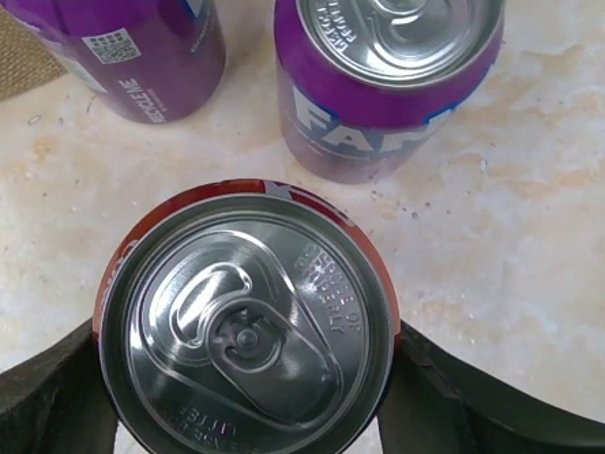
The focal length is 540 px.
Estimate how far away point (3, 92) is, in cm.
24.7
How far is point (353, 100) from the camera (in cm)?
14.4
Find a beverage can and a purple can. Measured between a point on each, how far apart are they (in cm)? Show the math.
Beverage can: pixel (247, 316), depth: about 10.0 cm
Purple can: pixel (389, 26), depth: about 13.6 cm
Offset across the image: about 7.8 cm
Depth offset = 13.6 - 10.0 = 3.6 cm
Total distance = sqrt(offset across the image^2 + depth offset^2) = sqrt(7.8^2 + 3.6^2) = 8.6 cm
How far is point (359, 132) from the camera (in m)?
0.158
